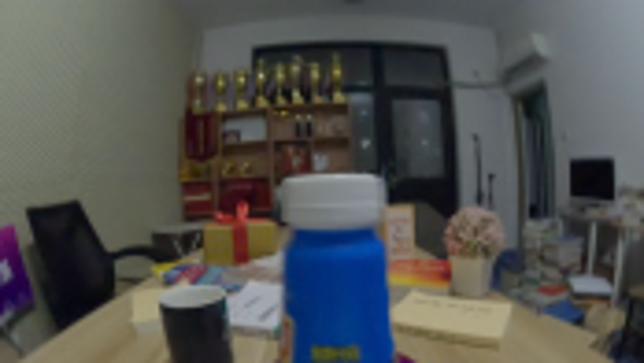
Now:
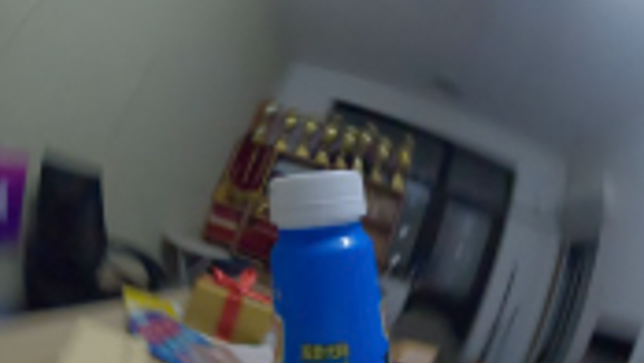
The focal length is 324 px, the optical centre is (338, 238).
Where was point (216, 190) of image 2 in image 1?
[180, 173]
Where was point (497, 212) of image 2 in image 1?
[442, 93]
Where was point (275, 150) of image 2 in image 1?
[218, 113]
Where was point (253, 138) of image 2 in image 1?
[194, 112]
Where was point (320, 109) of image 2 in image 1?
[243, 62]
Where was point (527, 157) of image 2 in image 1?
[453, 35]
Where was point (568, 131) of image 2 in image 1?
[483, 2]
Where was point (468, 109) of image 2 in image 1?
[381, 10]
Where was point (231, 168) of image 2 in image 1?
[183, 146]
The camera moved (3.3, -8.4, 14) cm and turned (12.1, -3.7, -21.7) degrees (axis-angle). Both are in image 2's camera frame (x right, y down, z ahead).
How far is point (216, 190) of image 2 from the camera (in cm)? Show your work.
Match in image 1: (180, 173)
Lens distortion: too large to triangulate
Depth by eye ≈ 307.4 cm
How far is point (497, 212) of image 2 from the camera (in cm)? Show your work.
Match in image 1: (442, 93)
Lens distortion: too large to triangulate
Depth by eye ≈ 341.8 cm
